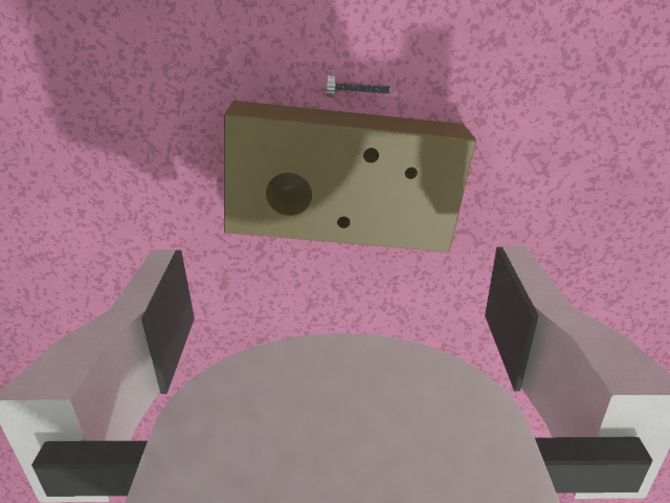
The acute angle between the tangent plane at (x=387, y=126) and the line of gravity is 1 deg.
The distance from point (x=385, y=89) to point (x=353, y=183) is 0.033 m.
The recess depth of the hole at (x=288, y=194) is 0.012 m.
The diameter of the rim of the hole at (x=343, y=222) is 0.005 m.
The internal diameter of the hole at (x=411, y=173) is 0.004 m.
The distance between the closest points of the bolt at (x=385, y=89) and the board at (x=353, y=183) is 0.005 m.
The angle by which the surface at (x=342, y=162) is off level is 0 deg.
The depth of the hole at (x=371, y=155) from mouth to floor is 0.007 m.
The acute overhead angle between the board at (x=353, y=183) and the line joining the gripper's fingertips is 7 deg.
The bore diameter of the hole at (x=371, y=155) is 0.005 m.
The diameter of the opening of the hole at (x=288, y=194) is 0.016 m.
